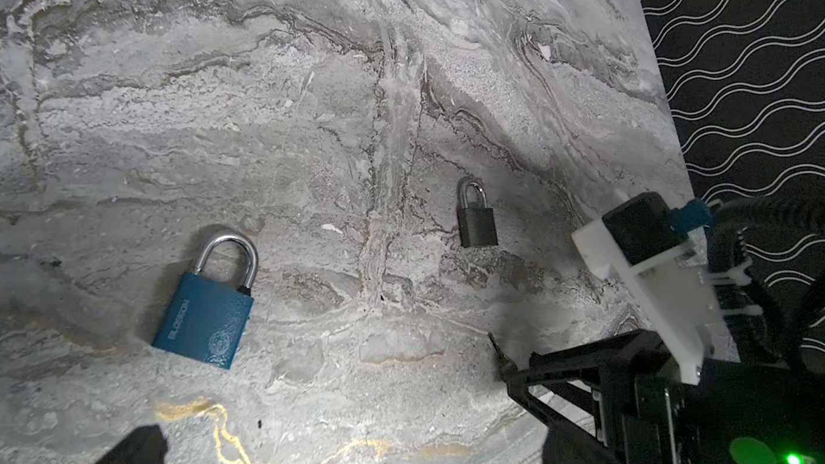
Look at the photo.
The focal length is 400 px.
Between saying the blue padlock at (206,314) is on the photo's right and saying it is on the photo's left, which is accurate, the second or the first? The second.
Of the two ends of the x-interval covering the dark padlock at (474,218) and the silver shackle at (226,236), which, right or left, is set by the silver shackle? Left.
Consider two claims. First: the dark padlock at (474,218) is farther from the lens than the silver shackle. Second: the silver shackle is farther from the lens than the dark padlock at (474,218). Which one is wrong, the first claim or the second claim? The second claim.
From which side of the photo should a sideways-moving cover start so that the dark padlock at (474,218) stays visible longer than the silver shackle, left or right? Left.
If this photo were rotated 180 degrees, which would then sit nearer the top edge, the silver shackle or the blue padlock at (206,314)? The blue padlock.
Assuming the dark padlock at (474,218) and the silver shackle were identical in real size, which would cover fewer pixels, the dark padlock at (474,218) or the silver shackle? The dark padlock.
